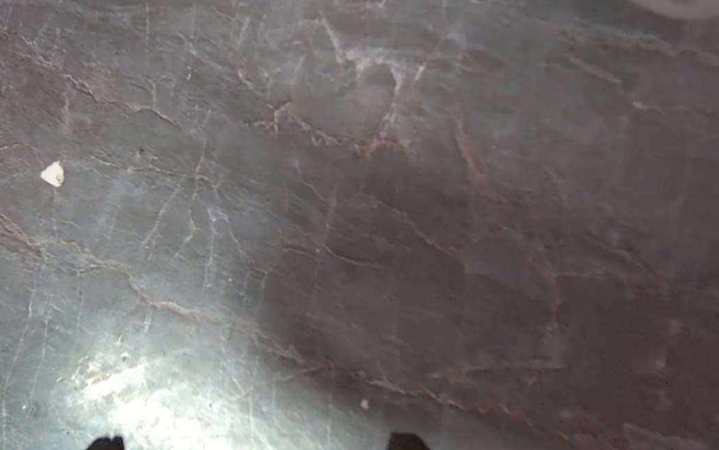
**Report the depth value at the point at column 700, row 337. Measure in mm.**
155 mm

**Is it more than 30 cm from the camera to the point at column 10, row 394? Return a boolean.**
False

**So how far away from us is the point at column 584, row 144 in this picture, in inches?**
6.1 in

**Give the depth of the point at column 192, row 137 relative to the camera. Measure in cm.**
14.7 cm

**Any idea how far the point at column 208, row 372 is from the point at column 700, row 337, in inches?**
5.5 in

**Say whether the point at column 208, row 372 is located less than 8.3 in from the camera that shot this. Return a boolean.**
True

